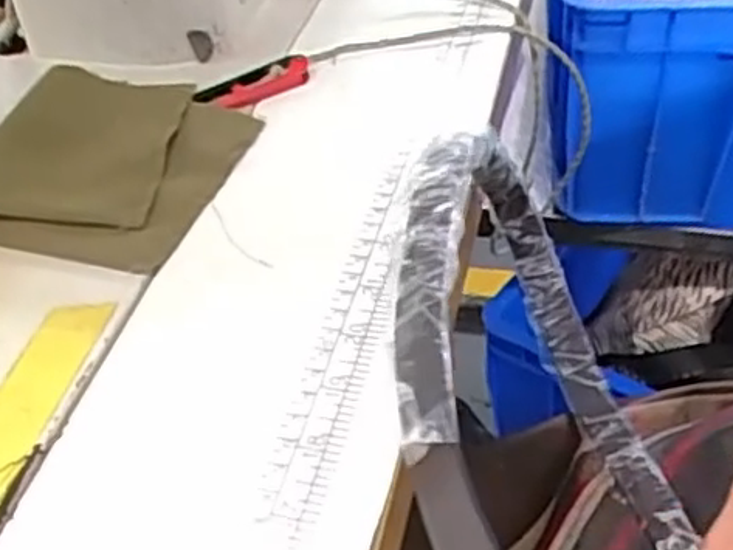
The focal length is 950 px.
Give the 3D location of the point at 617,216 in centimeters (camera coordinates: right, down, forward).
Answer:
(19.6, -4.6, 75.0)

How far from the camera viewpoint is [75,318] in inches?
13.70

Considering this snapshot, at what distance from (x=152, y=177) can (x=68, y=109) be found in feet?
0.20

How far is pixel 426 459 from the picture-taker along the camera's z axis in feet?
0.75

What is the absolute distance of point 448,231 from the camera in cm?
28.1

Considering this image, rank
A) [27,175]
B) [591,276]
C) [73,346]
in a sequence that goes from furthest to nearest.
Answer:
[591,276] → [27,175] → [73,346]

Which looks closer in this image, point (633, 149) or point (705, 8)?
point (705, 8)

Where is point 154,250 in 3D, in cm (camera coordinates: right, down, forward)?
(-8.4, -1.0, 37.3)

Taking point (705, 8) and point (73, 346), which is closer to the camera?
point (73, 346)

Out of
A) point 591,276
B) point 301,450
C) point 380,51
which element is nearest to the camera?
point 301,450

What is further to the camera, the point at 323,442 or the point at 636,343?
the point at 636,343

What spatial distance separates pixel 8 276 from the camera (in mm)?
367

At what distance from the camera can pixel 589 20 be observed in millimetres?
642

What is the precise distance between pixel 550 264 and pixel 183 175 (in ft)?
0.54

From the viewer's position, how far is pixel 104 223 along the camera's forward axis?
382mm

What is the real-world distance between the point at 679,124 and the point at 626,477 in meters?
0.38

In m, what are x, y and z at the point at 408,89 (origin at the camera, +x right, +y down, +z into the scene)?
(0.022, -0.096, 0.491)

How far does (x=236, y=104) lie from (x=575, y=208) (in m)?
0.38

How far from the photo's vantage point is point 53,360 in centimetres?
33.4

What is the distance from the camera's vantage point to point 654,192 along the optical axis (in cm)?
73.1

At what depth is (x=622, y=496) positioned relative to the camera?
38.0cm

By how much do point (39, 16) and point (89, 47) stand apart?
28 mm

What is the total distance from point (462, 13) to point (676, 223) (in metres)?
0.33
